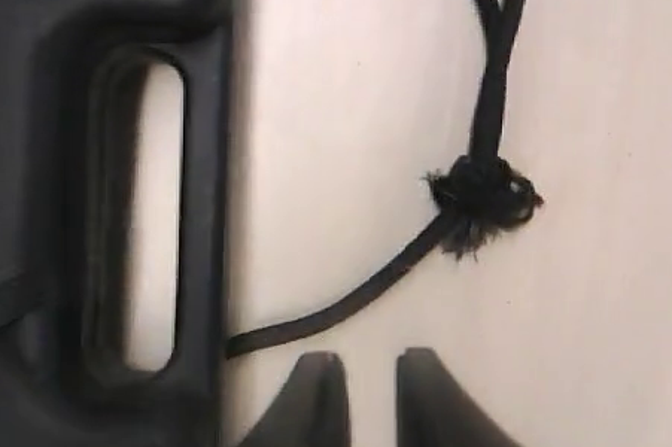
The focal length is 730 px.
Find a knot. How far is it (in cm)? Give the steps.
Pixel: (486, 197)
Opposite edges: (457, 160), (498, 233)
Size in pixels = √((498 - 457)² + (233 - 160)²) = 84 px
Real size ≈ 2.8 cm
Distance from the camera = focal length · real size / size in pixels = 730 · 2.8 / 84 = 24.3 cm
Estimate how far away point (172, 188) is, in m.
0.233
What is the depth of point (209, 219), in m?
0.211
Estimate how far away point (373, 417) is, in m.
0.249
